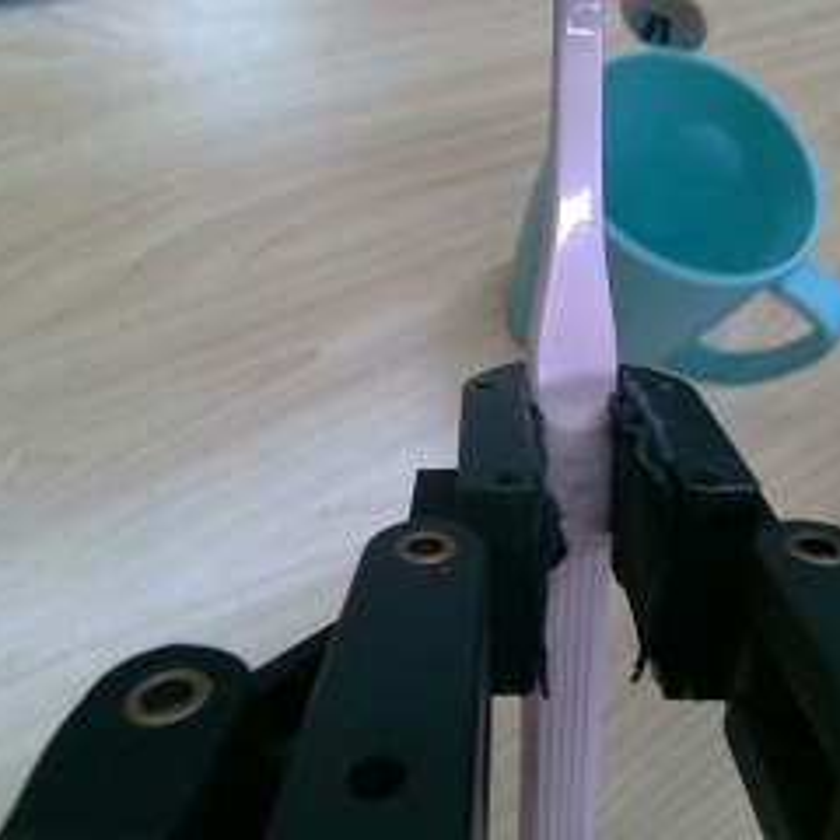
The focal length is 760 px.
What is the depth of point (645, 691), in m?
0.271
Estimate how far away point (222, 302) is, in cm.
28.7
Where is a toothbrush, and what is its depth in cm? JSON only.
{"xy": [572, 327], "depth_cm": 10.3}
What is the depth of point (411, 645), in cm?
6.0
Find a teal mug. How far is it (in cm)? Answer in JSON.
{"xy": [712, 197], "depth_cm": 28.6}
